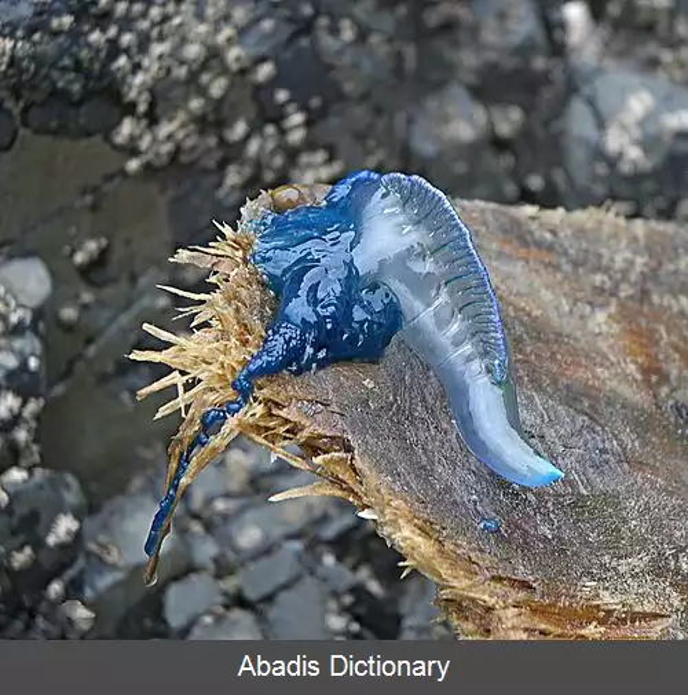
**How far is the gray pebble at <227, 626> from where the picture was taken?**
approx. 35.4 centimeters

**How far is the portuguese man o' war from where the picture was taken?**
approx. 24.5 centimeters

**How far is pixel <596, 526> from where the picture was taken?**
approx. 24.6 centimeters

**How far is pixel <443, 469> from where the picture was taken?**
approx. 24.0 centimeters

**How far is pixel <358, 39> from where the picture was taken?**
approx. 38.3 centimeters

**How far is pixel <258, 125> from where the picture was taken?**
approx. 37.3 centimeters

